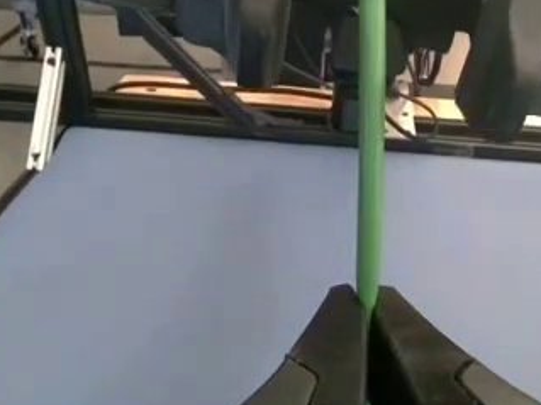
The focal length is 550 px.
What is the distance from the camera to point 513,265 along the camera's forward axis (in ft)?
1.74

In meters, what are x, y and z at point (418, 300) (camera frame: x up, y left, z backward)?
(-0.090, -0.135, -0.490)

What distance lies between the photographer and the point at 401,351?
7.5 centimetres

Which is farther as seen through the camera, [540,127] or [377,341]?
[540,127]

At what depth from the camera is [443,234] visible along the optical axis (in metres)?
0.57

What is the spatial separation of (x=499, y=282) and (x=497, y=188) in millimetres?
171

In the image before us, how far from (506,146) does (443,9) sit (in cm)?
60.5

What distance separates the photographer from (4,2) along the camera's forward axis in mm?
3062

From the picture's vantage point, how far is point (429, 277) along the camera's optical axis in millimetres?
516

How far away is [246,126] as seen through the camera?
0.72 m

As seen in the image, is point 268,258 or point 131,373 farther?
point 268,258

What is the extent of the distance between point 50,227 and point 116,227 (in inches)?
2.61

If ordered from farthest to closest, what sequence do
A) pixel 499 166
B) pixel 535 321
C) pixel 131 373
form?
pixel 499 166 → pixel 535 321 → pixel 131 373

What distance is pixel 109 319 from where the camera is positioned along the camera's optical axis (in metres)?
0.47

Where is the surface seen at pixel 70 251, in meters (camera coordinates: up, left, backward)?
(-0.048, 0.193, -0.545)

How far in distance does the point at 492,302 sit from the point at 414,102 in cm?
38.3

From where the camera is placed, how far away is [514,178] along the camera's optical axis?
661 mm

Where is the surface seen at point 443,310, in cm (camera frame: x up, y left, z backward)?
(-9.8, -15.6, -48.0)

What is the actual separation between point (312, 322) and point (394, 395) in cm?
1.7

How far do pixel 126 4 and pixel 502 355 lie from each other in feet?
1.32

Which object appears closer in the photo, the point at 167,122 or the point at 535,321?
the point at 535,321

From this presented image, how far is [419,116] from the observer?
76.4cm

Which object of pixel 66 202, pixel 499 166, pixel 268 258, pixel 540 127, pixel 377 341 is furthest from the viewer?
pixel 540 127
